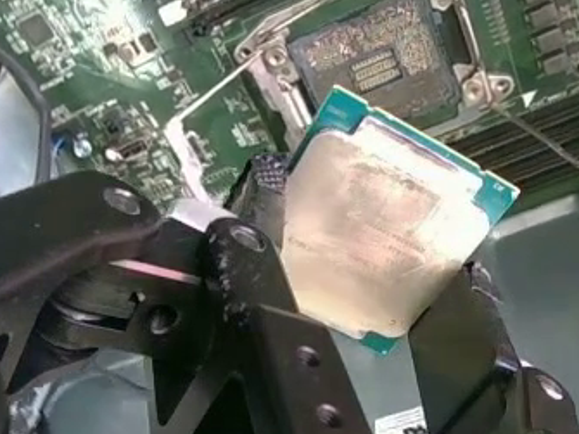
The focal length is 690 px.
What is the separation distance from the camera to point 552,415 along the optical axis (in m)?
0.11

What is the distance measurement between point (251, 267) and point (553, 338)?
0.608 feet

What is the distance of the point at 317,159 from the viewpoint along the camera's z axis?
137 mm

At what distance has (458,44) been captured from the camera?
0.28 meters

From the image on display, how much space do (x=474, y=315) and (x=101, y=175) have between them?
0.08 metres

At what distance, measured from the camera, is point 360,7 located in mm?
279

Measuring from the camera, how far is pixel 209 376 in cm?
9.4

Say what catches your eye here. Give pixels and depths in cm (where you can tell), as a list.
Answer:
- cpu (393,222): 14.3 cm
- thin wire lever (572,159)

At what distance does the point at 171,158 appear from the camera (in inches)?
12.59

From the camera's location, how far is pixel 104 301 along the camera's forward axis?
102mm

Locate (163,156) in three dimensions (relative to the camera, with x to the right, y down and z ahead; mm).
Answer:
(-57, -27, 319)

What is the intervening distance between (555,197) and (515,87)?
0.194 ft

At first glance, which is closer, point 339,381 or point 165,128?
point 339,381

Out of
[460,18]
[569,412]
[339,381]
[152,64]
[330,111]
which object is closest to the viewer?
[339,381]

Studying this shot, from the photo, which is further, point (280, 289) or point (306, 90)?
point (306, 90)

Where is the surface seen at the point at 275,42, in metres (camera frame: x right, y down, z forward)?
(-0.005, -0.070, 0.286)

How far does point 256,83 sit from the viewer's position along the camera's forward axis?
0.30 metres

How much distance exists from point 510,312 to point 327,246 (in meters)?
0.16
